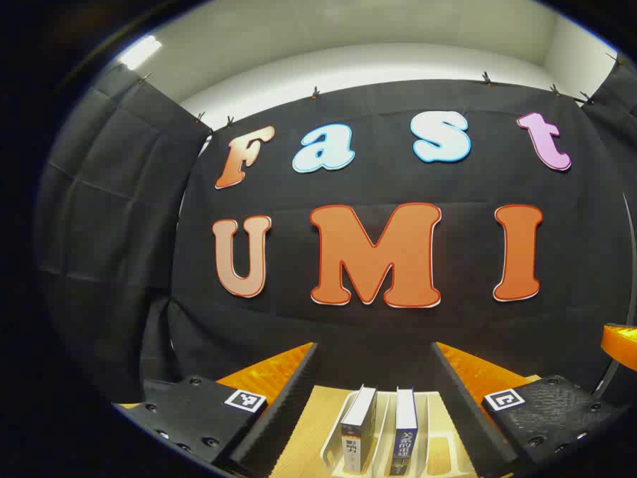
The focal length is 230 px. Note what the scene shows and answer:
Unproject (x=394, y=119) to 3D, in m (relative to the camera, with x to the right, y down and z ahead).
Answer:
(0.239, -0.480, 0.664)

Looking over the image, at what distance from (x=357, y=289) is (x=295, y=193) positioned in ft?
1.38

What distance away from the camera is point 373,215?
63.9 cm

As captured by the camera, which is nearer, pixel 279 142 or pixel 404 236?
pixel 404 236

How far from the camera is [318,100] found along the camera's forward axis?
85.0cm

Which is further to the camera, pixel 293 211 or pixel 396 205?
pixel 293 211

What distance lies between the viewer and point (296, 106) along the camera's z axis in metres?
0.90

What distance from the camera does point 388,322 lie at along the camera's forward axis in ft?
1.97

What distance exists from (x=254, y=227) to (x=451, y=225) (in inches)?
26.63

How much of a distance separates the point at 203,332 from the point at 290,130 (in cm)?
116.0

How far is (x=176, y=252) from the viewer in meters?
1.11

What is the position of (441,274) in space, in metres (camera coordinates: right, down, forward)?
(0.330, 0.111, 0.547)

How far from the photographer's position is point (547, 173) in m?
0.40

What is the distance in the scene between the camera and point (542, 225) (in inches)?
16.27

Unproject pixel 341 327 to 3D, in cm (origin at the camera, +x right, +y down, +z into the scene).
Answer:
(6.2, 31.6, 66.4)

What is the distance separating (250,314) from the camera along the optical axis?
0.83 m

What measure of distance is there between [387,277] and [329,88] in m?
0.98

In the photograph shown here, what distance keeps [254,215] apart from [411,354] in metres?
0.78

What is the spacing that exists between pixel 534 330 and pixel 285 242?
0.89 metres

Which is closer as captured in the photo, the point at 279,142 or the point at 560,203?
the point at 560,203

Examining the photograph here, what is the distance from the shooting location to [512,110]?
458 mm
